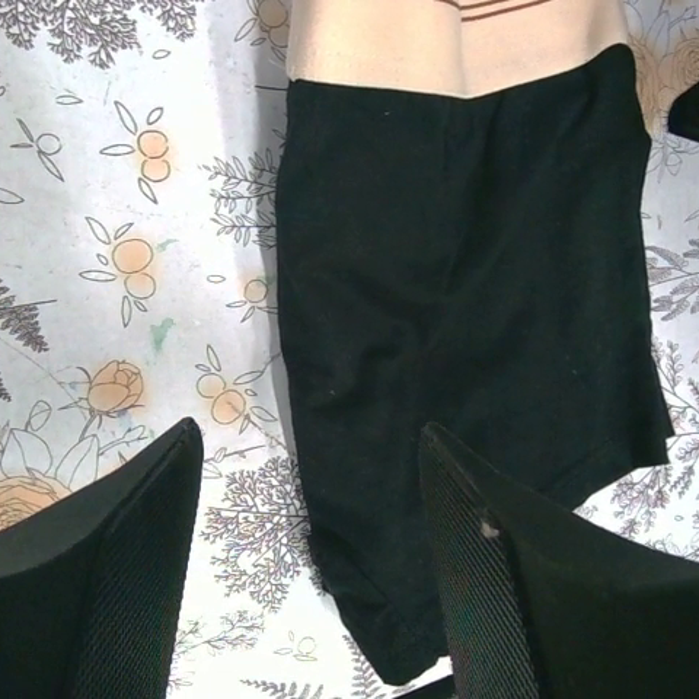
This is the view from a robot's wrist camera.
(1) How close are the fingertips to the black cloth seen at (462, 290), distance-wise in centimetres? Format: JSON
Solution: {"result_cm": 10.5}
(2) My fingers vs the beige waistband seen at (444, 47): how far apart, left to right in centimetres? Format: JSON Count left as positive.
Solution: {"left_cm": -4.0}
(3) What's the remaining forward stroke to the beige waistband seen at (444, 47) in centimetres? Format: JSON
Solution: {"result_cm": 11.7}
